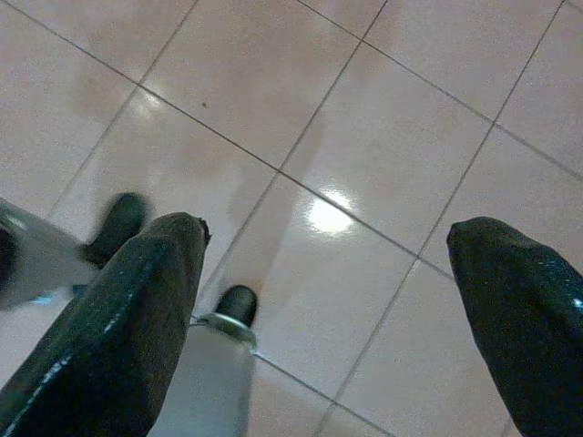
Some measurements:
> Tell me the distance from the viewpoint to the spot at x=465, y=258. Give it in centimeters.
About 9.0 cm.
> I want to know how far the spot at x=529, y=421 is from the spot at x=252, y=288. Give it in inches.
Roughly 22.7 in.
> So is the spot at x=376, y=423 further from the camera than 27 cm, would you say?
Yes
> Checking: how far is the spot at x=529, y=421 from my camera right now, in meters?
About 0.069 m from the camera.
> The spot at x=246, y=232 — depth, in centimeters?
63.6 cm, roughly.
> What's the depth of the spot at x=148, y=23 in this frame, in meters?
About 0.654 m.
